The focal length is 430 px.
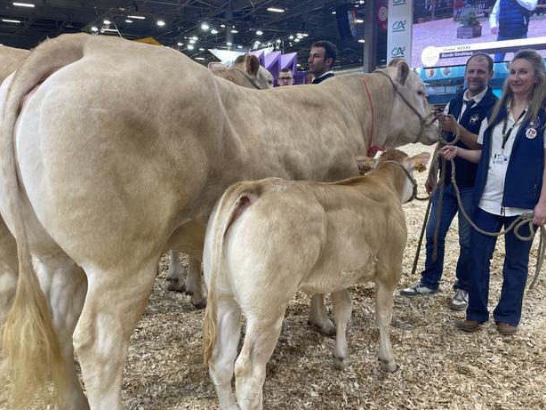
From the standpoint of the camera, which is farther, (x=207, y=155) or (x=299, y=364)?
(x=299, y=364)

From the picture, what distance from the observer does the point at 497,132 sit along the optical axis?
3215 millimetres

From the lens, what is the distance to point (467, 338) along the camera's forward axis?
3355 millimetres

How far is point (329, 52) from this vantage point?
494 cm

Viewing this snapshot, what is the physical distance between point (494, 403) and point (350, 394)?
859 millimetres

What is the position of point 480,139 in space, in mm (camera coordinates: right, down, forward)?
(1680, -532, 3461)

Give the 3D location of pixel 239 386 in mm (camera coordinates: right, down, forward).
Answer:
(-159, 870, 2058)

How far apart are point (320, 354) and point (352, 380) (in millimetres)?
376

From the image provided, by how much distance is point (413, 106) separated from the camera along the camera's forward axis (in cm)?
382

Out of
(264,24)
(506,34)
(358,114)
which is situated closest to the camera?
(358,114)

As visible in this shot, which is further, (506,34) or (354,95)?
(506,34)

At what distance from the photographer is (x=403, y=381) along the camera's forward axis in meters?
2.80

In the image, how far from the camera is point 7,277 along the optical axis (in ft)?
8.23

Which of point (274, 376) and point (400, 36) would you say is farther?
point (400, 36)

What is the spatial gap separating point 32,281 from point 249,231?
1005 millimetres

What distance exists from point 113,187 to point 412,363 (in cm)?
236

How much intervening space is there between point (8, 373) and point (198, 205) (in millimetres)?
1179

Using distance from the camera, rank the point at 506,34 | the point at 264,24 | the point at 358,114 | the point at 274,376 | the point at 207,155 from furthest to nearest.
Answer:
the point at 264,24
the point at 506,34
the point at 358,114
the point at 274,376
the point at 207,155

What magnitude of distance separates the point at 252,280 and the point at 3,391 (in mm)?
1532

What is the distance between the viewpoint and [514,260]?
10.8ft

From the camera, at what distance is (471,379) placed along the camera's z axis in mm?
2798

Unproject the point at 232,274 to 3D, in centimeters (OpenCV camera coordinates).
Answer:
(-19, 33, 207)

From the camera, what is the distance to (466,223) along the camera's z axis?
150 inches
